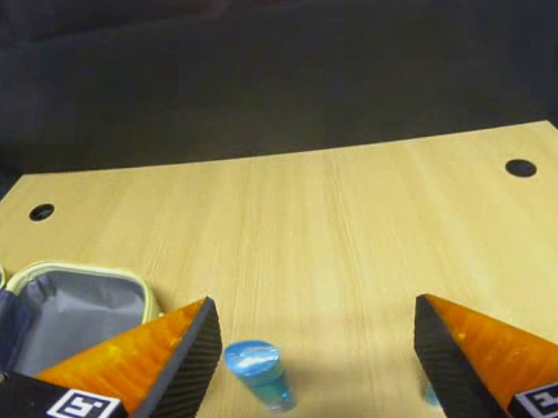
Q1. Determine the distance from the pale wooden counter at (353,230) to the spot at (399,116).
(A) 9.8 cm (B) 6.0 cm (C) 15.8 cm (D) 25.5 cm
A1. D

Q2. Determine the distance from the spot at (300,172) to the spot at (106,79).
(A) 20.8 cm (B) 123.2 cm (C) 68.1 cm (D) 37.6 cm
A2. D

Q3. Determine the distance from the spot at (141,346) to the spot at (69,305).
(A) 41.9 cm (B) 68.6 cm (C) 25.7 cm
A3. A

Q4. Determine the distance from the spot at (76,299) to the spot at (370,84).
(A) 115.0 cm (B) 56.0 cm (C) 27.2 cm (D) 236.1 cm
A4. B

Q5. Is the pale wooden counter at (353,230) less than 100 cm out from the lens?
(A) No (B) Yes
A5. B

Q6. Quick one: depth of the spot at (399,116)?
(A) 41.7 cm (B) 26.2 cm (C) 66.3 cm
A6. C

